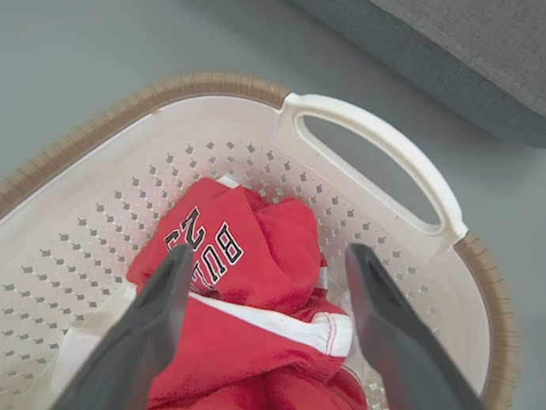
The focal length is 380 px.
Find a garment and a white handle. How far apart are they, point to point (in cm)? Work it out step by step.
Garment: at (246, 367), depth: about 18.5 cm
White handle: at (425, 237), depth: about 19.6 cm
Offset in the image plane: about 11.1 cm
Depth offset = 19.6 - 18.5 = 1.1 cm
Distance = sqrt(offset in the image plane^2 + depth offset^2) = sqrt(11.1^2 + 1.1^2) = 11.2 cm
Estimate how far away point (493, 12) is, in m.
0.232
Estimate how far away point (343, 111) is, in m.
0.181
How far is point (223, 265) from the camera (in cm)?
20.7
